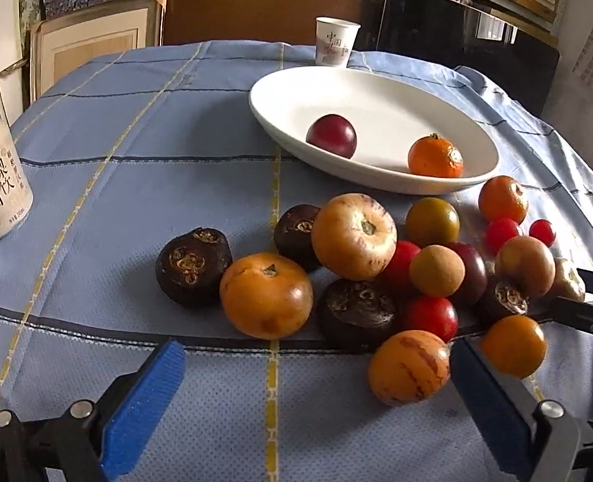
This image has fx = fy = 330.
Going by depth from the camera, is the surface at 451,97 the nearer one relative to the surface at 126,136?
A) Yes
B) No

B)

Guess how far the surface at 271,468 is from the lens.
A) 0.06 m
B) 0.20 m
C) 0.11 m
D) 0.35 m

C)

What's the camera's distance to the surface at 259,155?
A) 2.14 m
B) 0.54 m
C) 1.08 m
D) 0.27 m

D)

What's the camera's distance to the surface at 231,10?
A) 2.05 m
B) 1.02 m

B)

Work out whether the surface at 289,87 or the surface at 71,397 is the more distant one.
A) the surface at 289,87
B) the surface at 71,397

A)

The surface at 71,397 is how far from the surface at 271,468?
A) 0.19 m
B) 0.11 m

B)

